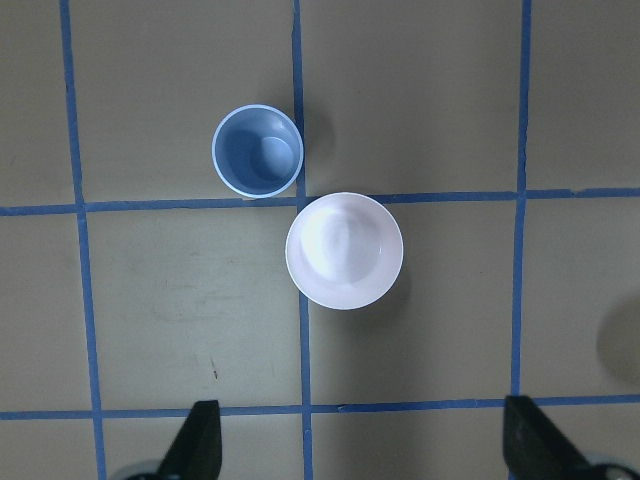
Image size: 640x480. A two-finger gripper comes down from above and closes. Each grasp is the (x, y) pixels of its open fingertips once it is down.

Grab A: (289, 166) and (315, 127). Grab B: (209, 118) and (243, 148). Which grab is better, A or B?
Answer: B

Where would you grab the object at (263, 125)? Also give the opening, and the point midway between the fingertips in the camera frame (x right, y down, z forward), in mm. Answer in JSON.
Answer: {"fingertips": [[240, 216], [258, 165]], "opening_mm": 55, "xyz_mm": [-74, -52, 469]}

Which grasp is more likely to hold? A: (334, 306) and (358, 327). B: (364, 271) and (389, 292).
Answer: B

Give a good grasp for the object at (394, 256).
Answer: [[369, 238], [409, 245]]

